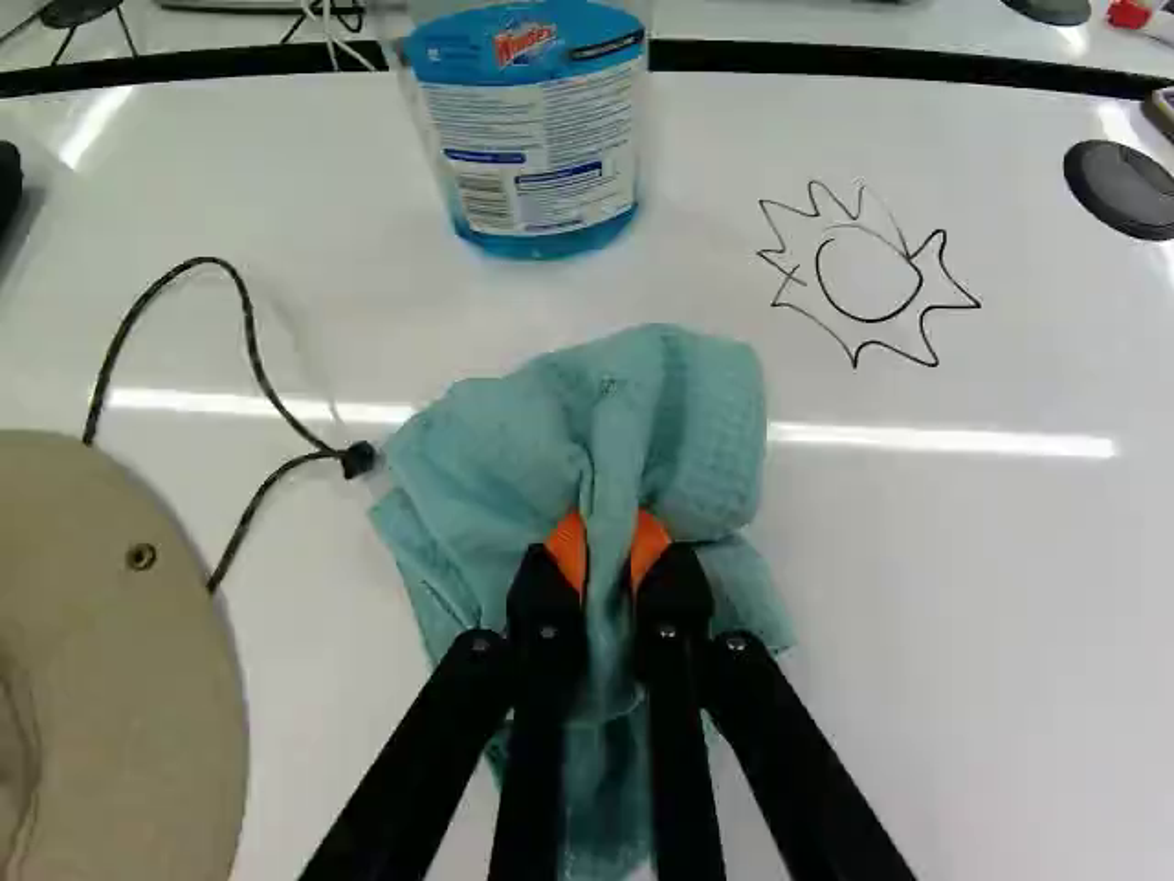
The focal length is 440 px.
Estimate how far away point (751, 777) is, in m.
0.108
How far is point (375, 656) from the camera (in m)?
0.195
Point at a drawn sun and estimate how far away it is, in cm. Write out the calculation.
Location: (870, 289)
Edge pixels: (764, 200), (926, 319)
Span in the image = sqrt((926 - 764)**2 + (319 - 200)**2) = 201 px
Real span ~ 12.1 cm
Depth = focal length * real span / span in the image = 440 * 12.1 / 201 = 26.5 cm
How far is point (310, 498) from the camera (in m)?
0.218
